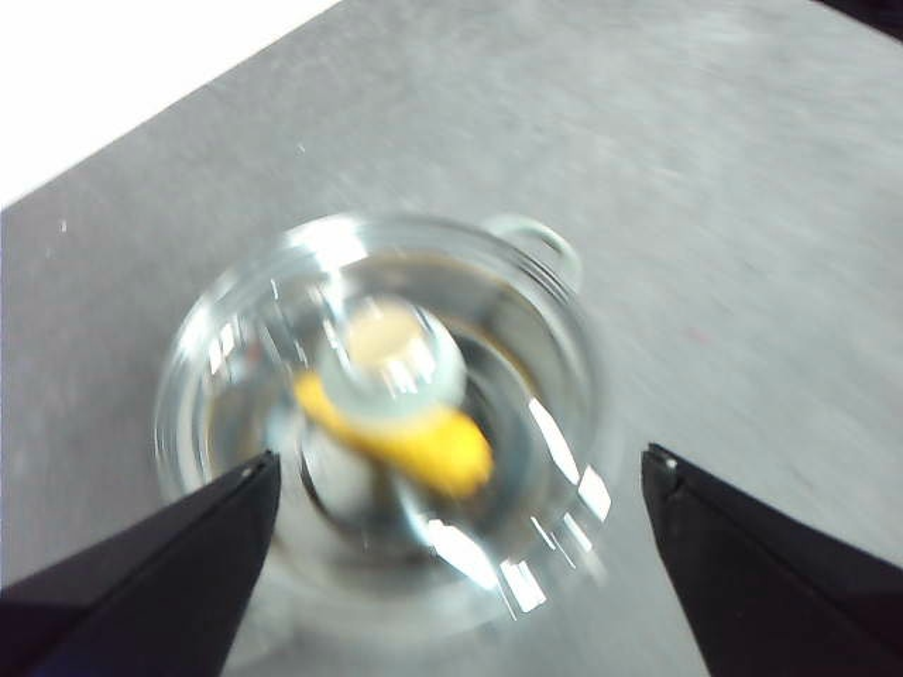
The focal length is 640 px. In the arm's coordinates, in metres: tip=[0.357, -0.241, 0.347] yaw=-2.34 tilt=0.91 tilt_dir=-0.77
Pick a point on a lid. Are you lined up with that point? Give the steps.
Lid: at (405, 356)
Where the gripper would land, going straight down: (467, 651)
Error right in the picture ≈ -0.027 m
Error up in the picture ≈ 0.102 m
Picture right, in the arm's axes = (cos(yaw), sin(yaw)) = (cos(-2.34), sin(-2.34)) = (-0.696, -0.718)
Picture up, in the arm's axes = (-sin(yaw), cos(yaw)) = (0.718, -0.696)
Move = error right × picture right + error up × picture up = -0.027 × (-0.696, -0.718) + 0.102 × (0.718, -0.696) = (0.092, -0.052) m
Goal = tip + move = (0.357, -0.241) + (0.092, -0.052) = (0.449, -0.293) m
Distance to move = √(0.092² + (-0.052)²) = 0.106 m
Lined up (within 0.02 m)? 0.106 ≥ 0.02, so no
